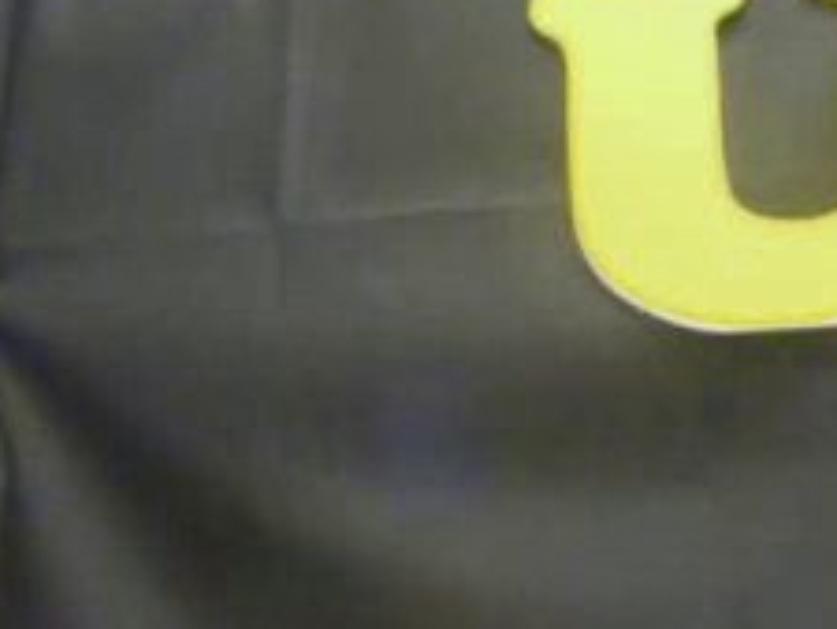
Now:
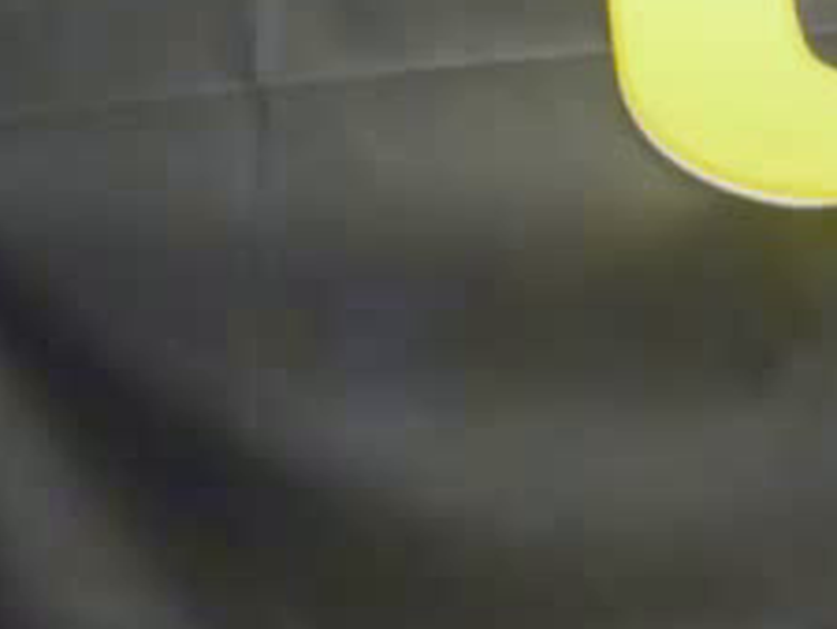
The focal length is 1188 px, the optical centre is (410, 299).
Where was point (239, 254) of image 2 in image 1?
[264, 364]
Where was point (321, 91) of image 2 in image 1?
[333, 227]
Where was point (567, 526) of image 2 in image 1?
[529, 595]
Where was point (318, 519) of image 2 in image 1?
[326, 585]
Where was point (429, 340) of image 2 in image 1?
[418, 438]
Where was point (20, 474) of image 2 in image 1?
[80, 543]
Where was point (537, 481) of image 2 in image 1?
[505, 557]
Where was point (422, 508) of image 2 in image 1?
[410, 577]
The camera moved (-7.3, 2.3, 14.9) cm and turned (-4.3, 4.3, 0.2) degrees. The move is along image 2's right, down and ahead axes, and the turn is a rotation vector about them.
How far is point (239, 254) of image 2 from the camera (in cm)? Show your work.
In image 1: (264, 364)
Lens distortion: too large to triangulate
Depth ≈ 78.9 cm
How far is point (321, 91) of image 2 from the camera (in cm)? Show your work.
In image 1: (333, 227)
Lens distortion: too large to triangulate
Depth ≈ 78.9 cm
